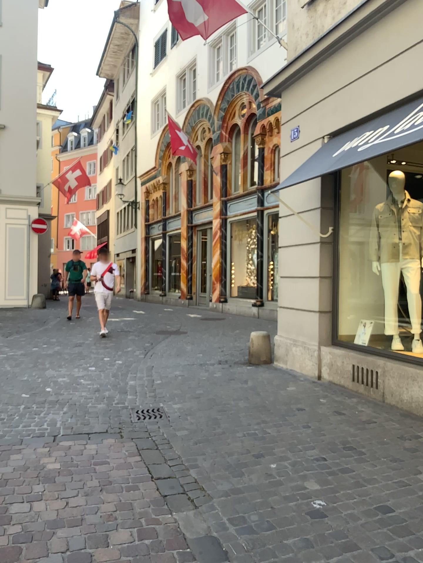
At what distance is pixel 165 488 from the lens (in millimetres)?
2861

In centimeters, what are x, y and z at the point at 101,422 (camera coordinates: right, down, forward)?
(-94, 121, 402)

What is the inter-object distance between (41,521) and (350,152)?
365 cm

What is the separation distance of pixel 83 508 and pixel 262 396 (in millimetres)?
2497

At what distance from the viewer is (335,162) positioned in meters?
4.28

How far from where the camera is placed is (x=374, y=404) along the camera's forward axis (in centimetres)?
439

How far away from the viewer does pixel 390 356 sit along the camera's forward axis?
14.6ft

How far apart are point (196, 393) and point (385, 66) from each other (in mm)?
3683

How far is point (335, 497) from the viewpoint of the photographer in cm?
271

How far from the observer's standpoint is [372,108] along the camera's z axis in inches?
181

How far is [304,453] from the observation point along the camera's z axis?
3342 millimetres

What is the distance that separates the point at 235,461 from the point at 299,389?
6.16 ft

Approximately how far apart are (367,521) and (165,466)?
4.37ft

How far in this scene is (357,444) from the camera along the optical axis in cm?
347

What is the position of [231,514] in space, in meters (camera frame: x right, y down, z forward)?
(0.10, 1.26, 2.55)

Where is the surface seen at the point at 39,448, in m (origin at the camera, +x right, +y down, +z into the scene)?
(-1.22, 1.20, 3.36)

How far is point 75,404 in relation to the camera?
4.48 meters
